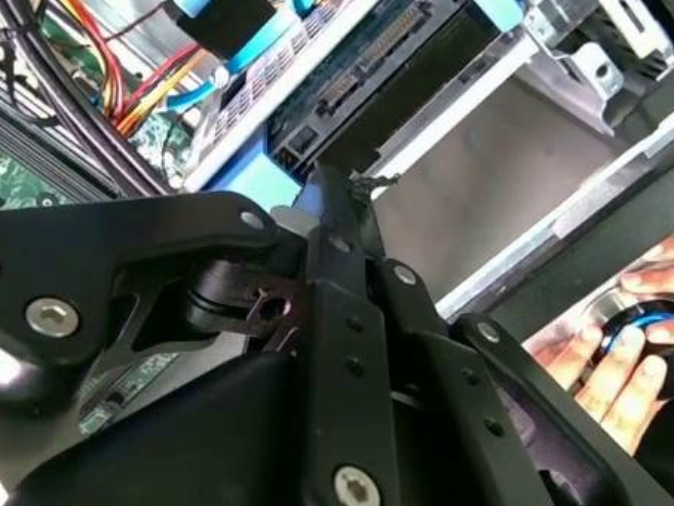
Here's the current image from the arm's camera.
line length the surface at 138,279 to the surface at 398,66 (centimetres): 9.9
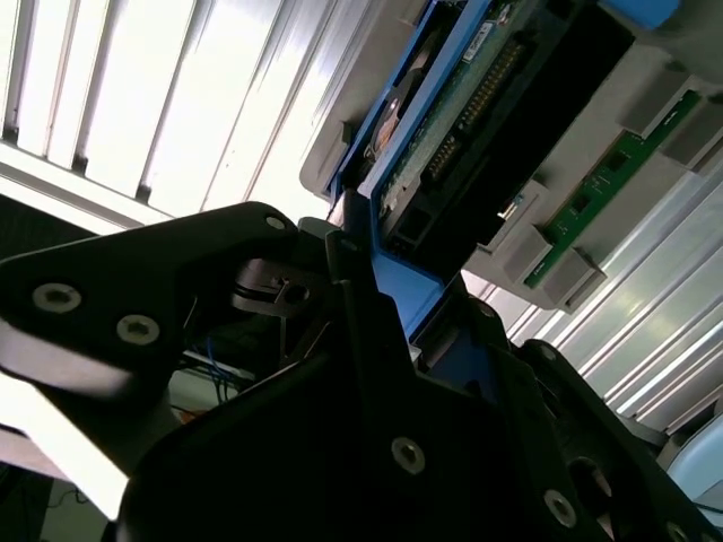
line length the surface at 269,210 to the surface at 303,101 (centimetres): 16.5
